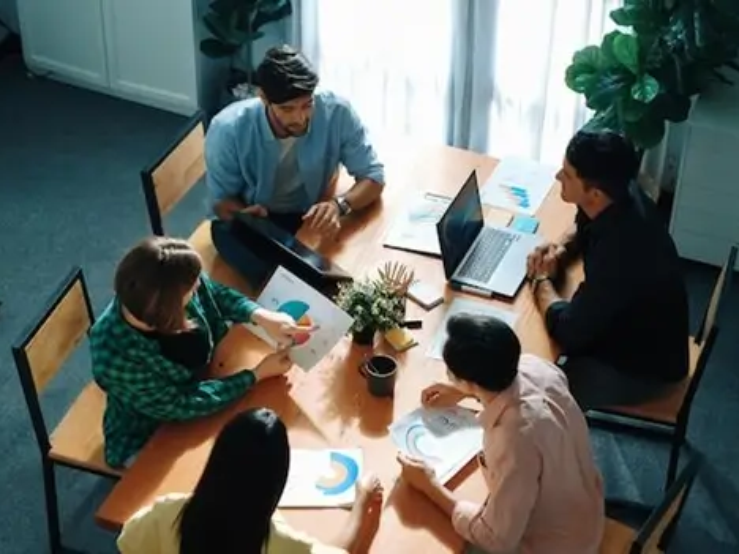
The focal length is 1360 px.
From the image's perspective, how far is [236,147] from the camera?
3739mm

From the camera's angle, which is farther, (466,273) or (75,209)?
(75,209)

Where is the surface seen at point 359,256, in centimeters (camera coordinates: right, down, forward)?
(-3, -5, 356)

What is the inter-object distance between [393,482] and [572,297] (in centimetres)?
78

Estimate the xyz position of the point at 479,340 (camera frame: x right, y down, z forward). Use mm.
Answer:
(222, 128, 2743)

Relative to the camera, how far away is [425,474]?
2.85m

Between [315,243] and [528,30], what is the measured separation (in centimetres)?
161

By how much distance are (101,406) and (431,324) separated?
85 cm

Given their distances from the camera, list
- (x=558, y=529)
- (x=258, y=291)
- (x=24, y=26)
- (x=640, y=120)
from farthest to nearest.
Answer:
(x=24, y=26) → (x=640, y=120) → (x=258, y=291) → (x=558, y=529)

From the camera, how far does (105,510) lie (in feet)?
9.32

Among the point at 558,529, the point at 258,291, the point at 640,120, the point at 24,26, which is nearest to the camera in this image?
the point at 558,529

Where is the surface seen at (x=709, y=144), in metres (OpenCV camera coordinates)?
(1.13, -0.44, 4.49)

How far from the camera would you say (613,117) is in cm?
440

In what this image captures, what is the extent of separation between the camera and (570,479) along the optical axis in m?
2.83

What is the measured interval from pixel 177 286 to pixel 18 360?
433 millimetres

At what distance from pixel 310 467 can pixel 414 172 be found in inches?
49.1

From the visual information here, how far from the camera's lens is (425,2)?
4915 mm

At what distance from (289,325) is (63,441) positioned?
0.64 meters

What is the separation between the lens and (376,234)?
144 inches

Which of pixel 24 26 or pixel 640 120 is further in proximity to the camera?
pixel 24 26

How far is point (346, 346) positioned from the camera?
10.7 ft

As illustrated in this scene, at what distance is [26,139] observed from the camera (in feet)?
17.5
